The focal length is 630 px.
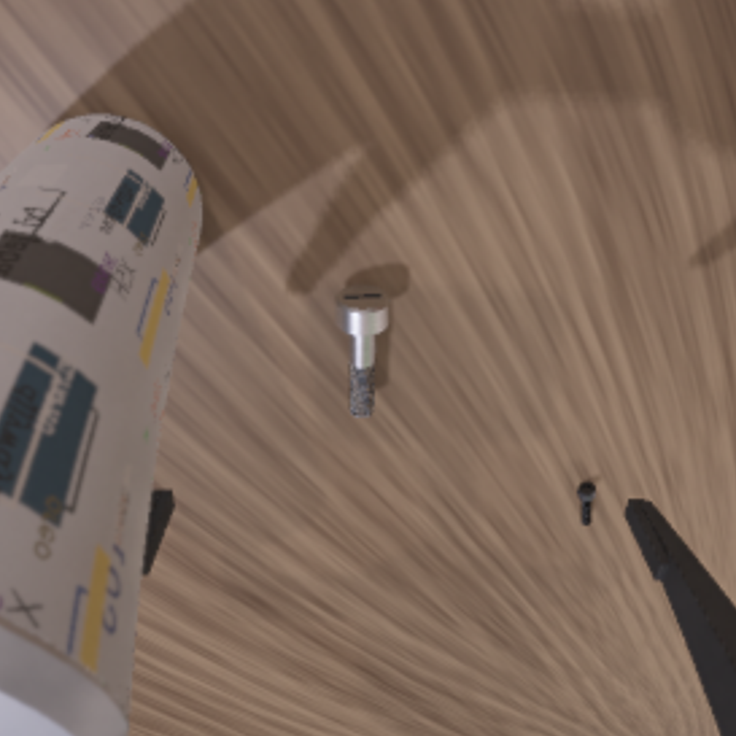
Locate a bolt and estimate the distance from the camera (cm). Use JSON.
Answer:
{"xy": [362, 319], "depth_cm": 16.8}

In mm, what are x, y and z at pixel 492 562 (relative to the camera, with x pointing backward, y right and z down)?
(-274, 56, 88)

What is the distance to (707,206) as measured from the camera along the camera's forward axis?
17.5 cm

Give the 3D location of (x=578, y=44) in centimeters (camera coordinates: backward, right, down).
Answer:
(-14.2, 5.3, -8.4)

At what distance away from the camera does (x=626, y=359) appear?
21.0cm

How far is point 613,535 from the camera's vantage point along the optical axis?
27.7 cm

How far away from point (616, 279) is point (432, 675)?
10.38 inches

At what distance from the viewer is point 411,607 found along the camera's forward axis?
0.29 metres

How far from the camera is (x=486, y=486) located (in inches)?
9.46

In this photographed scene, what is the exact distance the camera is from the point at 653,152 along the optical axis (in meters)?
0.16

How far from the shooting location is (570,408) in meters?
0.22

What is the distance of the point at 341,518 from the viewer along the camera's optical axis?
240 mm

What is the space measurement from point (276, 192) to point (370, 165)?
2.5 centimetres
